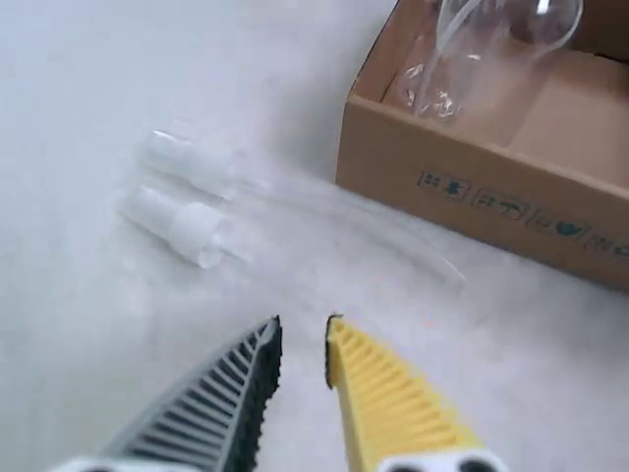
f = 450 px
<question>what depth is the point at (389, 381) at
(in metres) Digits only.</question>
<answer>0.103</answer>
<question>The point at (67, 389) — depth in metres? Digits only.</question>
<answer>0.181</answer>
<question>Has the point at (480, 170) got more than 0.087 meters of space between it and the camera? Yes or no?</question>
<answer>yes</answer>
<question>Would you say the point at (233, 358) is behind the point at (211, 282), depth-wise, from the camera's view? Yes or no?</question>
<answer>no</answer>
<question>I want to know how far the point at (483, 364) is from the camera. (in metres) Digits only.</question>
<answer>0.186</answer>
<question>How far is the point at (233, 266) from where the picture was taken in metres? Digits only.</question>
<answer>0.204</answer>
